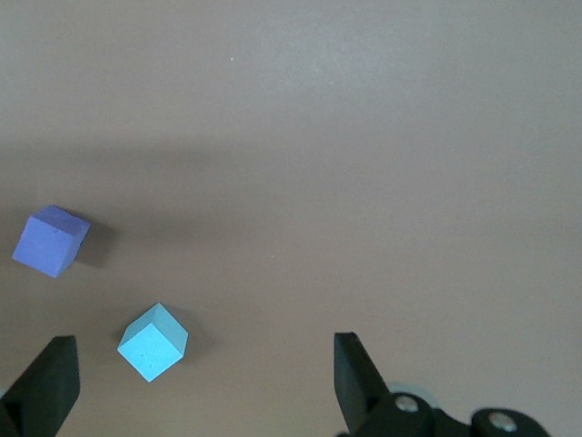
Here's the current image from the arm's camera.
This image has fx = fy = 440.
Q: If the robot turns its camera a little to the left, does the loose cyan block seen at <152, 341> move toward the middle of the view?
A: yes
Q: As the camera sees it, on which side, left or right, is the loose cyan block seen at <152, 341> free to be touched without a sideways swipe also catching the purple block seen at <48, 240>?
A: right
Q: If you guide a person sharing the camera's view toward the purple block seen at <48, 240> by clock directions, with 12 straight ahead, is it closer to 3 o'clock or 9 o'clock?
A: 9 o'clock
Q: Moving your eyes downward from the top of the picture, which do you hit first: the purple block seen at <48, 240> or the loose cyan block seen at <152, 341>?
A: the purple block
